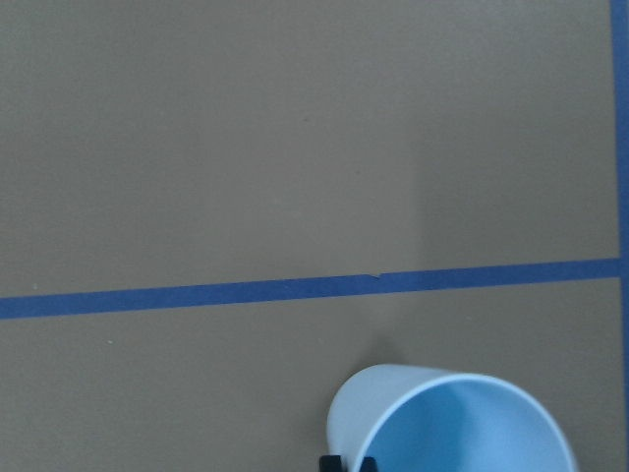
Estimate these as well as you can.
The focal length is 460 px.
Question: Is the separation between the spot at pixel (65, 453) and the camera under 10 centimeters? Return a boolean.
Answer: false

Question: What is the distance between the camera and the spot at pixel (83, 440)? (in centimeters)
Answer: 23 centimeters

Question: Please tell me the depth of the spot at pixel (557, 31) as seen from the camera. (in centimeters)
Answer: 25 centimeters

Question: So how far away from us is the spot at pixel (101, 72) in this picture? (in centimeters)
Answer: 22 centimeters

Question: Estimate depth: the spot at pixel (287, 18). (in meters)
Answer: 0.23 meters

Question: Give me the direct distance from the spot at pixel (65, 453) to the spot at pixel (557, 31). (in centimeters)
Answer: 34 centimeters

